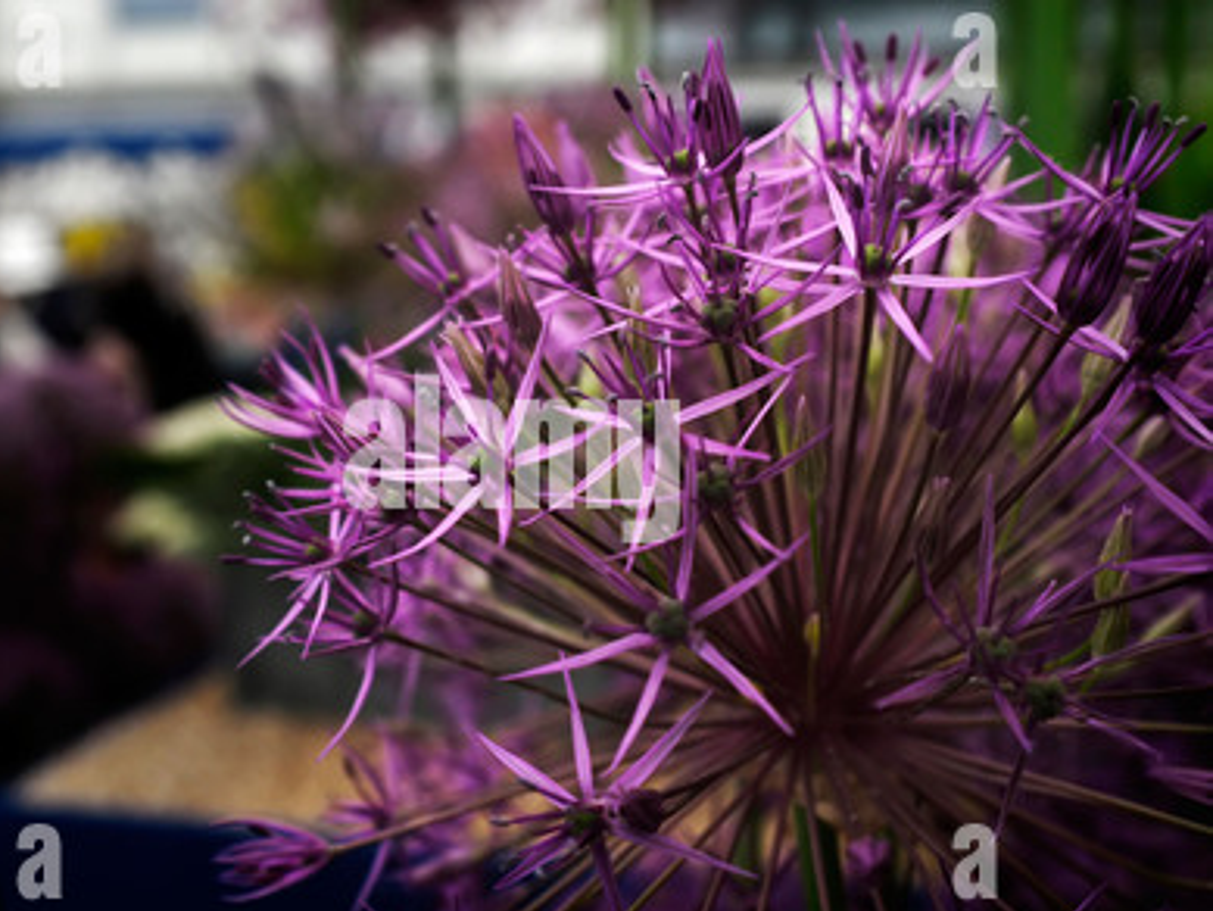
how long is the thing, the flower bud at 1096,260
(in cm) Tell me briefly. My estimate is 1.7 centimetres.
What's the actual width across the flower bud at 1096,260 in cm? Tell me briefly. It's about 0.7 centimetres across.
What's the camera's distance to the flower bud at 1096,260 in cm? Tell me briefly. The depth is 28.0 centimetres.
